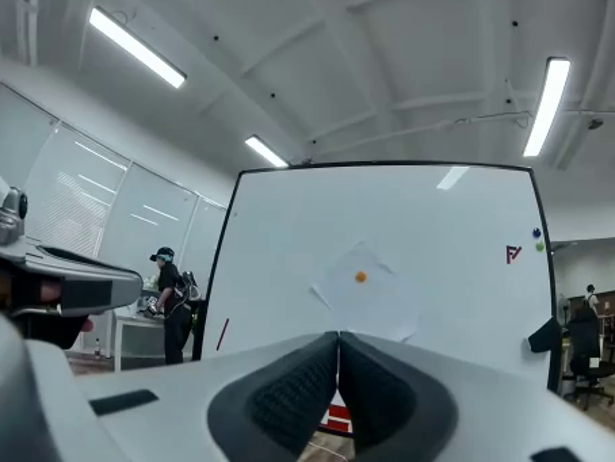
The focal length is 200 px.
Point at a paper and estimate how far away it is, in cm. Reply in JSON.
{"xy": [366, 296], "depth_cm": 59.6}
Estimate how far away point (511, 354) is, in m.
0.44
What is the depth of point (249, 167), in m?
4.10
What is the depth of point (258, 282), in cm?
69.6
